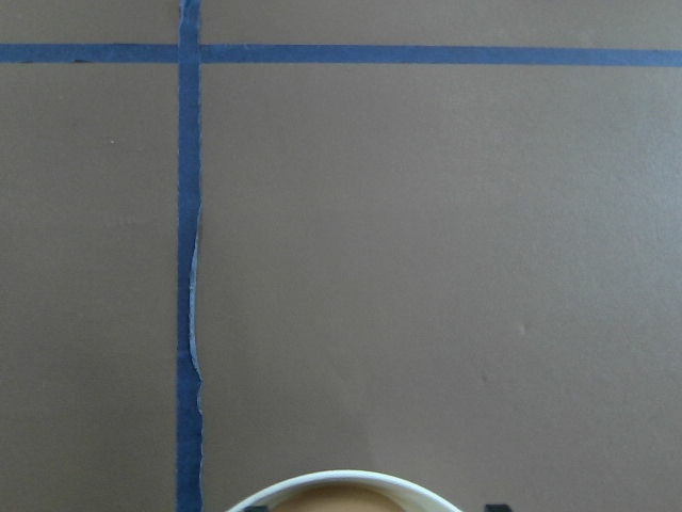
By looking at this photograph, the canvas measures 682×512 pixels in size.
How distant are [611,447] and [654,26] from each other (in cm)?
22.3

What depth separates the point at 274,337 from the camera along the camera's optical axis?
8.12 inches

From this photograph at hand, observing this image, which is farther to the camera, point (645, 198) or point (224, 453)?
point (645, 198)

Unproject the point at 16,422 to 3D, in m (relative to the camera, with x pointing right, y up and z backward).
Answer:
(-0.124, -0.062, -0.188)

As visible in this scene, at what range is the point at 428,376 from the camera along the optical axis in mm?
210

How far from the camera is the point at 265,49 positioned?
0.238 metres

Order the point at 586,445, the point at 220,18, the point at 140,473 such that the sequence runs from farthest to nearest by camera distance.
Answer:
the point at 220,18, the point at 586,445, the point at 140,473

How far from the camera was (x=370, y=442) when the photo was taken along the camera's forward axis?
0.201 metres

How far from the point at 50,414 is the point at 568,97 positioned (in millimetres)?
275

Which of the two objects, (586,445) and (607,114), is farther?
(607,114)

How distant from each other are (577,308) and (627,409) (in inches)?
1.87

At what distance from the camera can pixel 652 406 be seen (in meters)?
0.218

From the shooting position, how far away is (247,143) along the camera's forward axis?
226mm

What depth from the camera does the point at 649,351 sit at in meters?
0.224

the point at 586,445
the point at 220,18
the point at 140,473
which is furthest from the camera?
the point at 220,18

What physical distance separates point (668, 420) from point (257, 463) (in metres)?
0.179

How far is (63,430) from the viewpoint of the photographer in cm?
18.9

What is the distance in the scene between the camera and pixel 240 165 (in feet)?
0.731

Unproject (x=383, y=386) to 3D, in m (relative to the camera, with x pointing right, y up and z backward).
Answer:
(0.017, -0.053, -0.207)

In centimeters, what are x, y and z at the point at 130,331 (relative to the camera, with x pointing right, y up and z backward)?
(-8.5, -2.9, -20.0)

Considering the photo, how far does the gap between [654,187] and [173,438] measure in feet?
0.820

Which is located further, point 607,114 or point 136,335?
point 607,114

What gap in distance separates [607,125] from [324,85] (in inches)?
5.69
